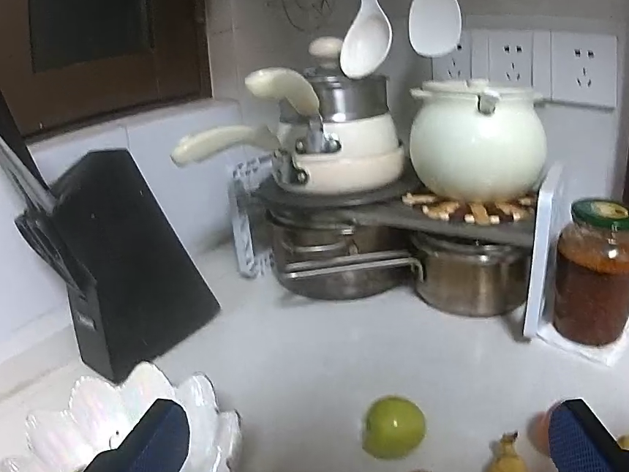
Query: After a left-right flip of the image, is the green apple to the right or left of the black knife block seen at (140, 296)? Return JSON.
Result: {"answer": "left"}
Query: Mirror the photo across its vertical centre line. From the black knife block seen at (140, 296), which way is the green apple now, left or right? Return JSON.
Result: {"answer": "left"}
Query: Trimming the image upward from its lower edge, which of the black knife block seen at (140, 296) or the green apple is the first to be trimmed off? Return JSON.
Result: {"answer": "the green apple"}
